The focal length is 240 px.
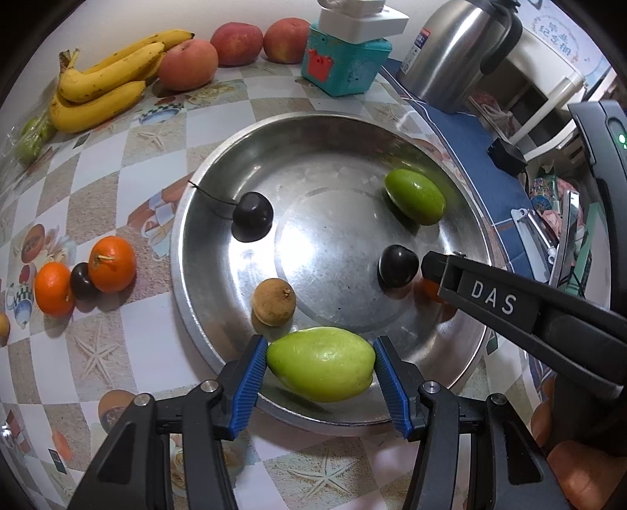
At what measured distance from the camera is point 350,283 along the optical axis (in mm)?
168

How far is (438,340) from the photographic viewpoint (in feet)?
0.545

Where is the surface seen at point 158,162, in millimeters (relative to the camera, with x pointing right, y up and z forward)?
(-139, 99, 159)

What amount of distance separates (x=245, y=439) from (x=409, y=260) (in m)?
0.162

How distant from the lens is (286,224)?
6.69 inches

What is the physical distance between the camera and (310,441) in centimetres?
13.1

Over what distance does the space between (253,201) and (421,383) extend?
139 mm

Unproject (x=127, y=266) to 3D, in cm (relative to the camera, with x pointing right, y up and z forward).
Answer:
(-12.0, 0.6, 11.7)

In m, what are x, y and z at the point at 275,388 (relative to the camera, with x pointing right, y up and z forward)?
(-0.023, -0.062, 0.122)

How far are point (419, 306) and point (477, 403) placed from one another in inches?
4.49

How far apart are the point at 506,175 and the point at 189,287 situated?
0.462 m

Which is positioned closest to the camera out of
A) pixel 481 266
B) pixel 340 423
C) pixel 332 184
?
pixel 481 266

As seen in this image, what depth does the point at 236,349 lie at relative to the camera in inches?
4.80

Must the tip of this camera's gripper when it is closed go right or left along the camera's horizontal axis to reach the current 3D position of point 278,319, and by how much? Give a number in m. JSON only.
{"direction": "left", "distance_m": 0.022}

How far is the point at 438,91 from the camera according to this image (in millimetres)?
266

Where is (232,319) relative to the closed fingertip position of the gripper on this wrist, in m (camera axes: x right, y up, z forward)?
(-0.050, 0.009, 0.003)

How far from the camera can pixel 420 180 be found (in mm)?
172

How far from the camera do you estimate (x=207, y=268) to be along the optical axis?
5.25 inches

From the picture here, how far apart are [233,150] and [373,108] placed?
20.1 centimetres

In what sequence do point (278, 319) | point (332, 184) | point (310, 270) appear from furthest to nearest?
point (332, 184), point (310, 270), point (278, 319)

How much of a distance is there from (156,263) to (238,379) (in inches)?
4.48

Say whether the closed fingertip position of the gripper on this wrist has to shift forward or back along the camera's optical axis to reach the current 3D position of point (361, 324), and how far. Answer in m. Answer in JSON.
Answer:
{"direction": "forward", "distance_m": 0.031}

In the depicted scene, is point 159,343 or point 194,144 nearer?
point 159,343

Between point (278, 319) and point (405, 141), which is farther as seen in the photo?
point (405, 141)

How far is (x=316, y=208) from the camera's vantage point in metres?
0.179

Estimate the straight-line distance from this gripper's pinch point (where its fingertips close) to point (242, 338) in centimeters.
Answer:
4.4
